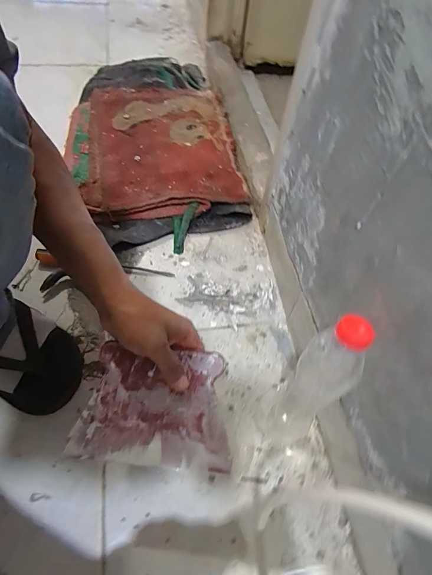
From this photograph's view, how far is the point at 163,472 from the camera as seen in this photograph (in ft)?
1.354

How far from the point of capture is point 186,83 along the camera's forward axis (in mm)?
850

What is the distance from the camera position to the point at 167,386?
36.2 centimetres

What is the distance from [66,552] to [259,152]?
27.20 inches

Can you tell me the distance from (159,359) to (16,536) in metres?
0.255

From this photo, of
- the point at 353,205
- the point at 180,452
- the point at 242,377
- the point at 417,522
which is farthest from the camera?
the point at 242,377

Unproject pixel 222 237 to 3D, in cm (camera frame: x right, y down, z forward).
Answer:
(1.2, -9.1, 61.9)

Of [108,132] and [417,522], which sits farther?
[108,132]

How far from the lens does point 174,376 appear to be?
35.1cm

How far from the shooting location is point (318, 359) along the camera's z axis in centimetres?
31.7

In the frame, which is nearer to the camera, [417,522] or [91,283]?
[417,522]

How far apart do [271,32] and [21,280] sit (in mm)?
825

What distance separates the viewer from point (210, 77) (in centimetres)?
86.7

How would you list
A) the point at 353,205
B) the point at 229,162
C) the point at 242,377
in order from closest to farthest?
the point at 353,205
the point at 242,377
the point at 229,162

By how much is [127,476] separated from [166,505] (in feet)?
0.186

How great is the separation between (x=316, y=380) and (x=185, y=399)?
13.9 cm

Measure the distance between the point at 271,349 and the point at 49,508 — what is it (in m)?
0.341

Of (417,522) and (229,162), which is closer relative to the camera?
(417,522)

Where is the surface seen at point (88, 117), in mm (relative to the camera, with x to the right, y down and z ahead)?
(-287, -382, 758)

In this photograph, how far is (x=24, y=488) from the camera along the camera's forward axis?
0.393m

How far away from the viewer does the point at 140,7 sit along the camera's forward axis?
1112 millimetres

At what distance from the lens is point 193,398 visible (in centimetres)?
36.5

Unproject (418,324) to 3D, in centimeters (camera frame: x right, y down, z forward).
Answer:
(15.1, 2.8, 25.2)
